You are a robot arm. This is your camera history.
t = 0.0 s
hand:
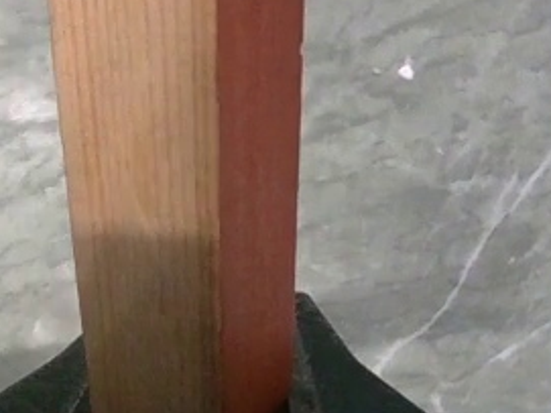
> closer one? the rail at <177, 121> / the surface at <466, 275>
The rail at <177, 121>.
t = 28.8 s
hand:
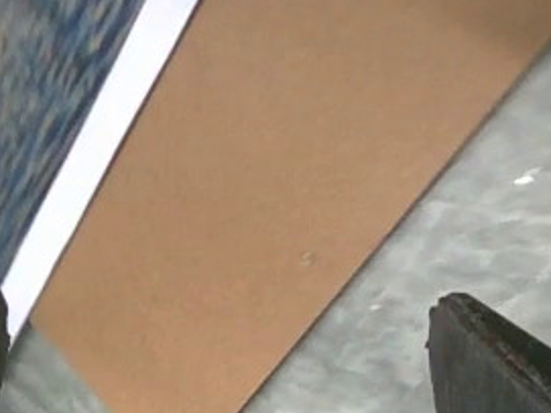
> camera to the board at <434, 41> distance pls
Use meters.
Approx. 0.228 meters.
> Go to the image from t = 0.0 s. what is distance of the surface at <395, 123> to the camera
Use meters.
Approx. 0.248 meters.
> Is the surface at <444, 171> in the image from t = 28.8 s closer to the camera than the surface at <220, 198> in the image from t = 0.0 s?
Nope.
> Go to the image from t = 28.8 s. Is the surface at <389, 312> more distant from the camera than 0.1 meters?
Yep.
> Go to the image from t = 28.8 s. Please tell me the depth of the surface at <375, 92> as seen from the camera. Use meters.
Approx. 0.240 meters.
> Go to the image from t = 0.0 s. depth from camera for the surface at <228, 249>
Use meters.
Approx. 0.079 meters.
